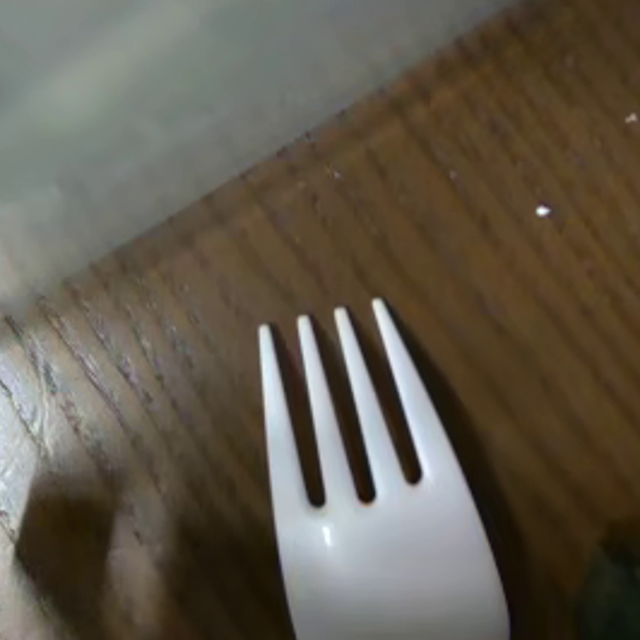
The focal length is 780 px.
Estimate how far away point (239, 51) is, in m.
0.104
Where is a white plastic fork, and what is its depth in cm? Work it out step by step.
Position in the image: (398, 602)
Opposite edges: (280, 542), (470, 498)
Apparent span = √((470 − 280)² + (542 − 498)²) = 195 px
Real span ≈ 2.6 cm
Depth = focal length × real span ÷ apparent span = 780 × 2.6 ÷ 195 = 10.4 cm
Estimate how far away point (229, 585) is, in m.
0.106
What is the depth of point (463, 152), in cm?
10.3
